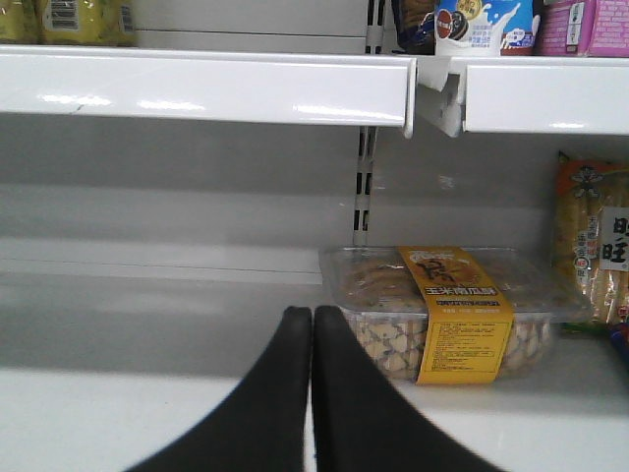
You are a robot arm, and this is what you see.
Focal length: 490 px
[request] What's the approach distance from the fingertips to the yellow label at (470, 315)?
A) 61.3 in B) 18.3 in C) 10.0 in D) 33.5 in
[reply] C) 10.0 in
[request] Checking alignment with the yellow label at (470, 315): does the arm go left or right?
A) left B) right
[reply] B) right
